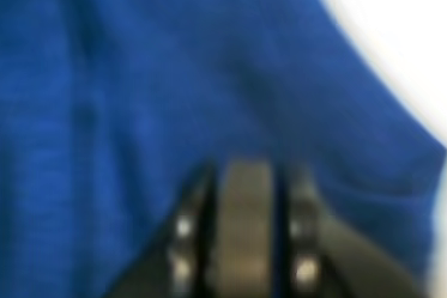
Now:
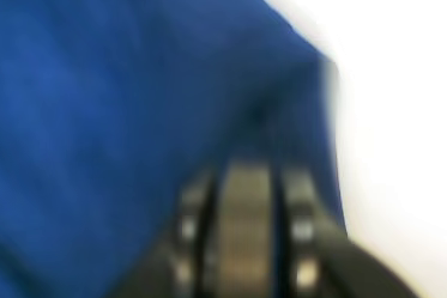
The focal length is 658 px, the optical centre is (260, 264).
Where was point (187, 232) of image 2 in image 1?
on the gripper
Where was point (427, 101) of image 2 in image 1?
out of view
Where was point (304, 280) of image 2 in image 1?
on the gripper
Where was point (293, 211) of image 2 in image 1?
on the gripper
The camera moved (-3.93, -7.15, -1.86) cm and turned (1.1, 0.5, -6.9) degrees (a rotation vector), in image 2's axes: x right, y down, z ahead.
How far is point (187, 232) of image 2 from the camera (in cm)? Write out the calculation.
In image 1: it moves with the camera, so can't triangulate
Estimated depth ≈ 10.0 cm
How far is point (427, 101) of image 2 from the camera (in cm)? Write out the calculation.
In image 1: out of view, so can't triangulate
Estimated depth ≈ 18.8 cm
